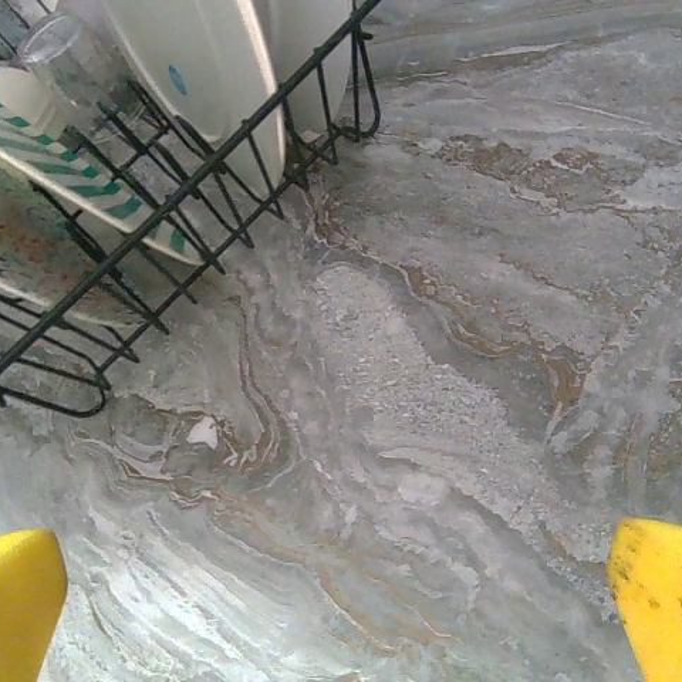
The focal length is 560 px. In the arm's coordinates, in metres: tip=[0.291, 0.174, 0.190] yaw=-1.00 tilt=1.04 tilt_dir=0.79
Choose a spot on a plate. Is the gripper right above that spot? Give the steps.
Plate: pixel (49, 171)
Where the gripper would land: (484, 629)
Offset right in the picture: about -0.146 m
Offset up in the picture: about 0.184 m
Picture right, in the arm's axes = (cos(yaw), sin(yaw)) = (cos(-1.00), sin(-1.00)) = (0.540, -0.841)
Picture up, in the arm's axes = (-sin(yaw), cos(yaw)) = (0.841, 0.540)
Move = offset right * picture right + offset up * picture up = -0.146 * (0.540, -0.841) + 0.184 * (0.841, 0.540) = (0.076, 0.222) m
New position = tip + move = (0.291, 0.174) + (0.076, 0.222) = (0.367, 0.396) m
Distance to move = sqrt(0.076^2 + 0.222^2) = 0.235 m
Lined up (within 0.02 m)? 0.235 >= 0.02, so no
